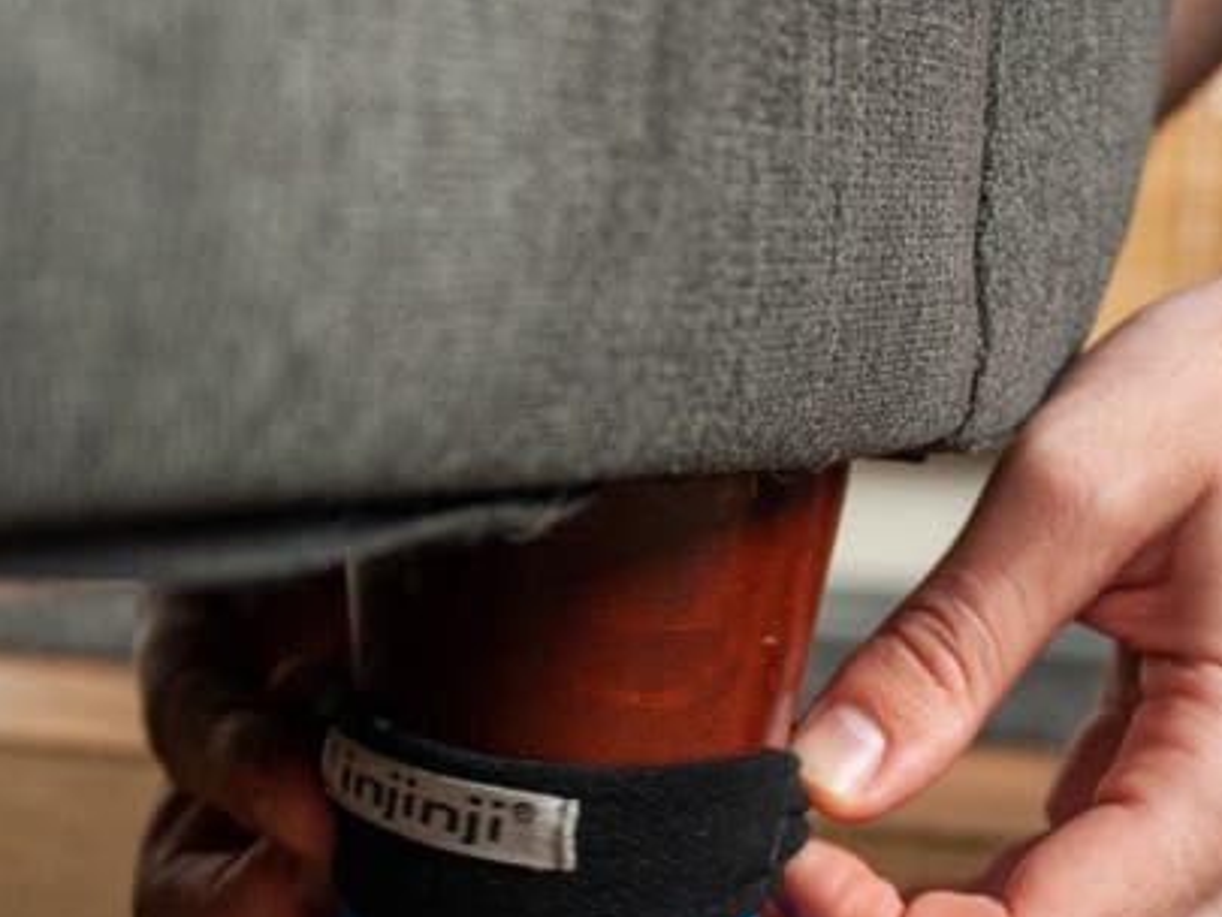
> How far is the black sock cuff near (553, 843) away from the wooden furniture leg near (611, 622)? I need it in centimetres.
4.3 cm
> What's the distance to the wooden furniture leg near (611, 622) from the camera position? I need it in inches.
26.2 in
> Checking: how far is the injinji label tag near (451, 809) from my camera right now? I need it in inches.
25.5 in
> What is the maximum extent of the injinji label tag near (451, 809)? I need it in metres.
0.044 m
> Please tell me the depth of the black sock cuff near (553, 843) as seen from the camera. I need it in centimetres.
64.5 cm
